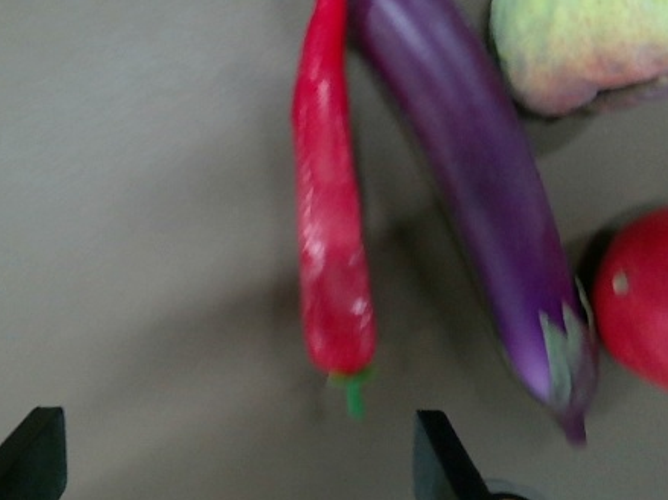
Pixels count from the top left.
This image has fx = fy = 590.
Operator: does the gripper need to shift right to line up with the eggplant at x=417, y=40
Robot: yes
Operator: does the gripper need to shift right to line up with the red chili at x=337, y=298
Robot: yes
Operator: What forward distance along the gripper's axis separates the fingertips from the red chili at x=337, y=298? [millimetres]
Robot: 84
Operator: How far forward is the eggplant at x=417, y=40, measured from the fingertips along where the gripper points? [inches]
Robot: 2.5
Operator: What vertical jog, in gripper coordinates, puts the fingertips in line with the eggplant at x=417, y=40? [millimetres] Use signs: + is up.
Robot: 116
